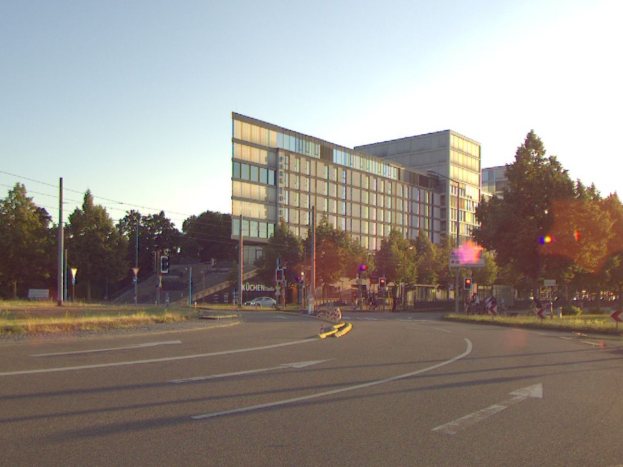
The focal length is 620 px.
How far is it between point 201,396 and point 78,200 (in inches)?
2633

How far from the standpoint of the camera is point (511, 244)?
2046 inches

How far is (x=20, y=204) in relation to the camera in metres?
66.2

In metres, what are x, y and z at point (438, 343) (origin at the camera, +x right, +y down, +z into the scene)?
(3.52, 3.01, 17.91)

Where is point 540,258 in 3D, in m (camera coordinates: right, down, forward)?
(18.00, 2.05, 52.32)

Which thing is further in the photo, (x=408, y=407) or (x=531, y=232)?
(x=531, y=232)

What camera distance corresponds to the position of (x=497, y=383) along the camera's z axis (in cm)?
1048

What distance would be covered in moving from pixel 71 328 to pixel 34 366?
22.0 feet

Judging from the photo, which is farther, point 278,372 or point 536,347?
point 536,347

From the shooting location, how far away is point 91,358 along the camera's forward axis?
11180 millimetres

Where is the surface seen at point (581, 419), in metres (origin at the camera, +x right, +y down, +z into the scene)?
(3.27, 2.21, 7.93)

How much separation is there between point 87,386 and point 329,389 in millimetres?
3523

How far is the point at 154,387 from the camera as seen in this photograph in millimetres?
8393

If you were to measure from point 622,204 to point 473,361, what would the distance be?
240ft

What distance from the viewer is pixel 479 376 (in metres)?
11.3

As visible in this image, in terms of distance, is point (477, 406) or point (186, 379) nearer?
point (477, 406)

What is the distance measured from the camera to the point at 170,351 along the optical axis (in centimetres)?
1290

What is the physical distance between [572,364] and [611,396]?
15.0 ft

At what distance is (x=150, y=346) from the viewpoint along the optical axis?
1359cm

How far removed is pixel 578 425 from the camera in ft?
24.4

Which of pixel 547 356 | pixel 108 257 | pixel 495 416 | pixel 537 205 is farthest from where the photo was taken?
pixel 108 257

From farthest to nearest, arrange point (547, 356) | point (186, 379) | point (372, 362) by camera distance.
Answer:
point (547, 356) → point (372, 362) → point (186, 379)

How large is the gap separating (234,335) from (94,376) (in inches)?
335
